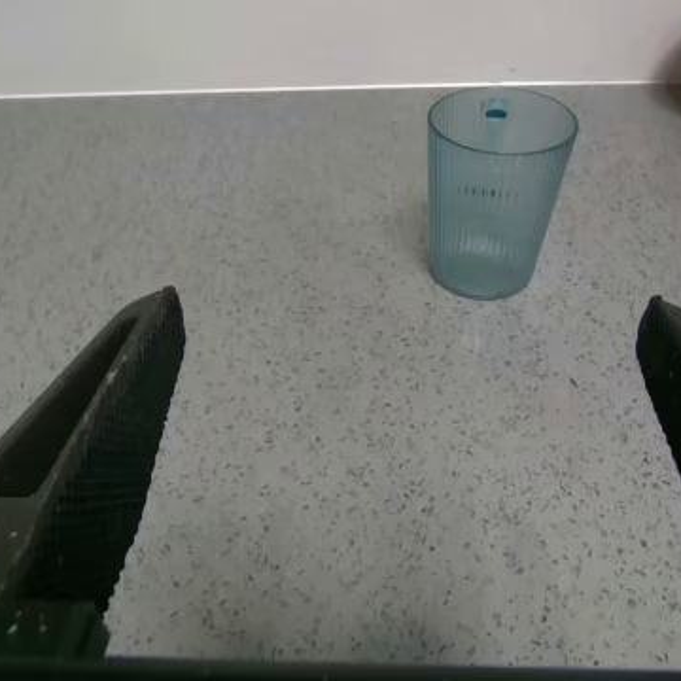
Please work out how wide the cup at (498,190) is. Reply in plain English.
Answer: The true width of the cup at (498,190) is 7.3 cm.
